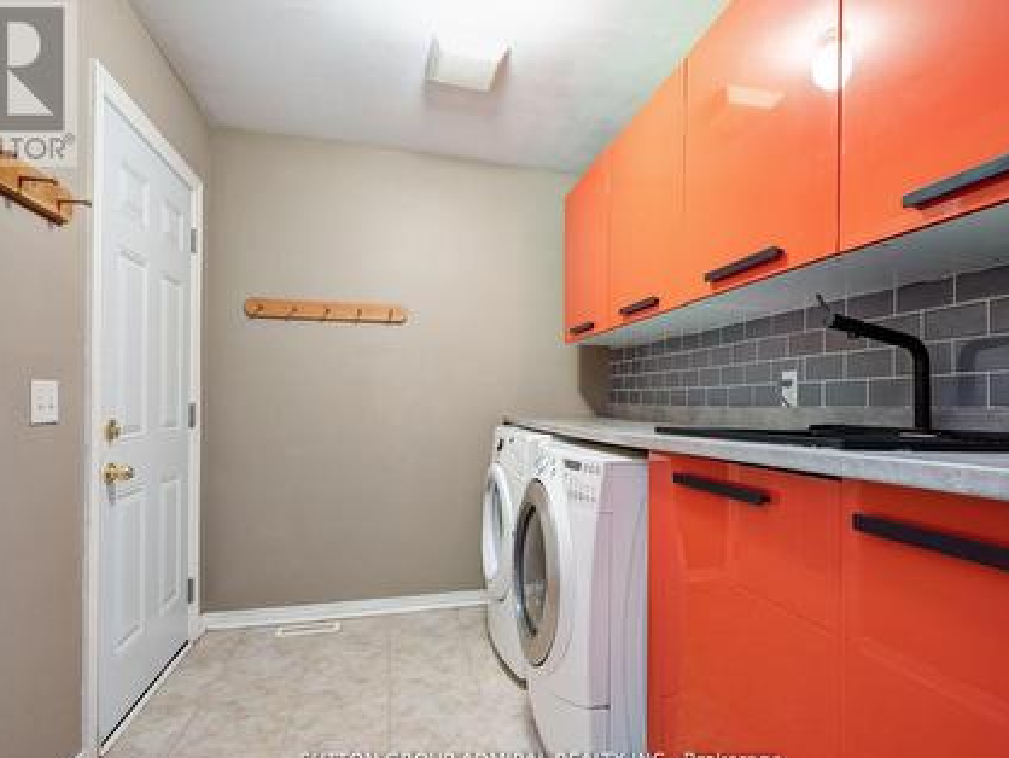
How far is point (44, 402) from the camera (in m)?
1.307
